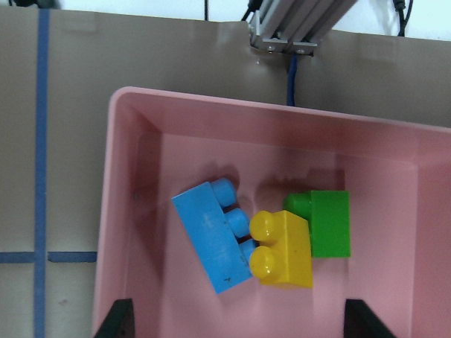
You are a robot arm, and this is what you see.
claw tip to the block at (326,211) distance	19.3 centimetres
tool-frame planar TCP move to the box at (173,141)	left: 5.5 centimetres, up: 7.4 centimetres
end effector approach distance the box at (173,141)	19.2 centimetres
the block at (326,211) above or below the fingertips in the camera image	above
